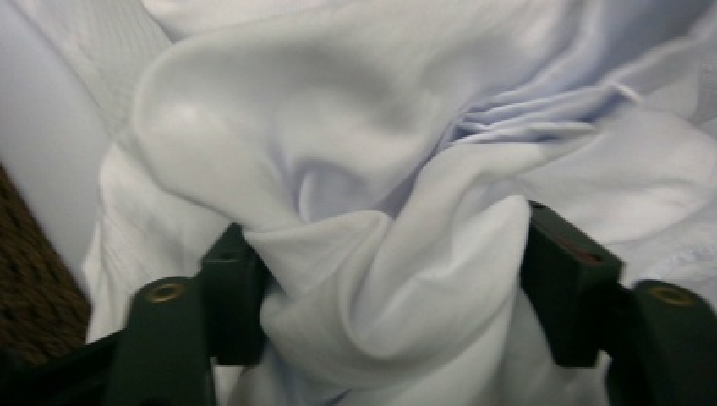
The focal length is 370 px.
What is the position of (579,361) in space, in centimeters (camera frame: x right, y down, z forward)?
(4.3, 3.1, 7.2)

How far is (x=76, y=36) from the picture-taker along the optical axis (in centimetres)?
22.4

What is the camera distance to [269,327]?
7.9 centimetres

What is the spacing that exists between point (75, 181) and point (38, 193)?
0.068ft

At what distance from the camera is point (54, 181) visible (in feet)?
0.67

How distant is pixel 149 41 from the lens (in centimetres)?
22.2

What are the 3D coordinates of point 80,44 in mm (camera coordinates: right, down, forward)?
(-171, -97, 223)

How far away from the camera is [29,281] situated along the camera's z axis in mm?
164

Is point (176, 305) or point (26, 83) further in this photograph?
point (26, 83)

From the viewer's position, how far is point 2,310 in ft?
0.47

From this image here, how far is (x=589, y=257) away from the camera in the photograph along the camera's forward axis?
69 millimetres

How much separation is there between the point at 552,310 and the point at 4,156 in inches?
11.03

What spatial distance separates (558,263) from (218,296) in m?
0.07

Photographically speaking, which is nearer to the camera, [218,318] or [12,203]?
[218,318]

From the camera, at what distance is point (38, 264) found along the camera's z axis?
0.17 meters

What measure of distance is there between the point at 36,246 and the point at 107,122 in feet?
0.25

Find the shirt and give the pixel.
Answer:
[339, 144]

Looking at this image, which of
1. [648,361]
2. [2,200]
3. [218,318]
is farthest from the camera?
[2,200]
